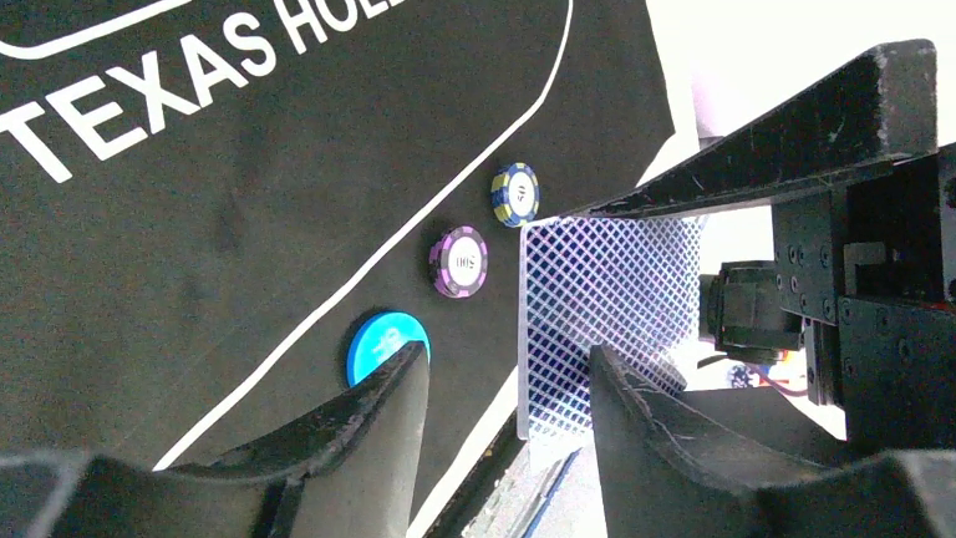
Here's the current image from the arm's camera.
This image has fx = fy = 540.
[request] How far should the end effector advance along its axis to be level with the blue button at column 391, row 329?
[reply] 7.4 cm from the fingertips.
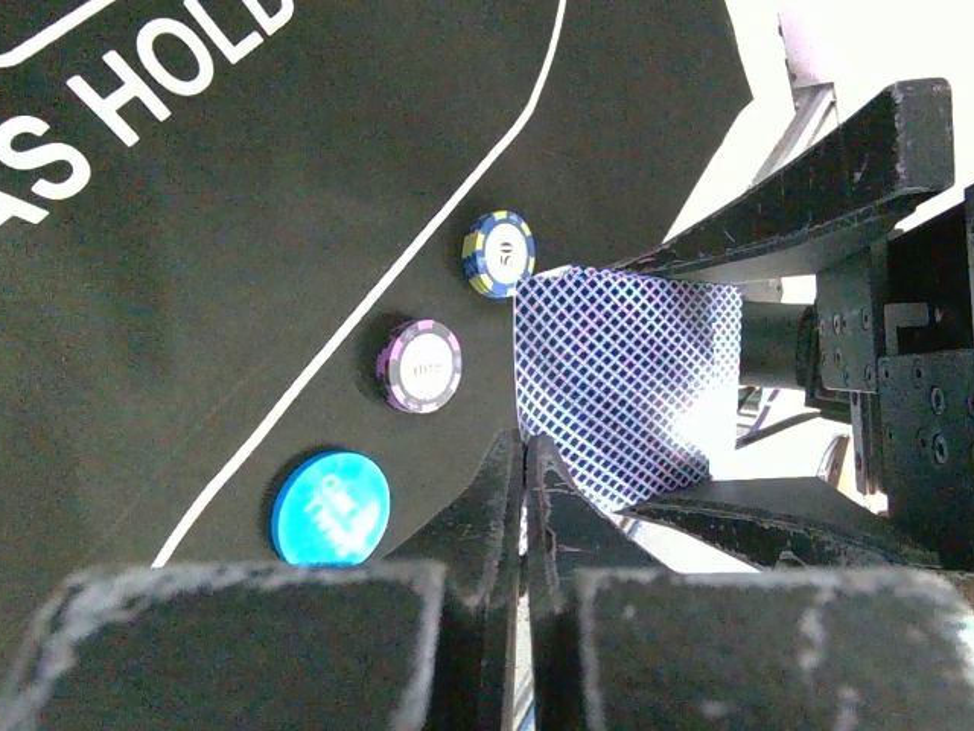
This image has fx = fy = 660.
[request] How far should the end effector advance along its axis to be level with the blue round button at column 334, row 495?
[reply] 4.3 cm from the fingertips.
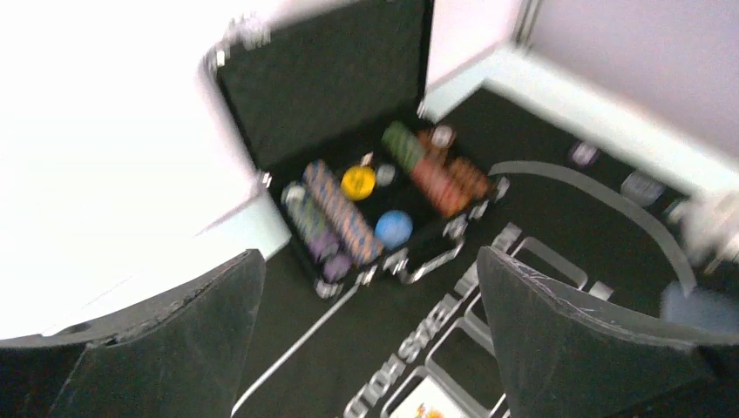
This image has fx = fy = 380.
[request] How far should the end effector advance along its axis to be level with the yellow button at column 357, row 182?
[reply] 31.7 cm from the fingertips.
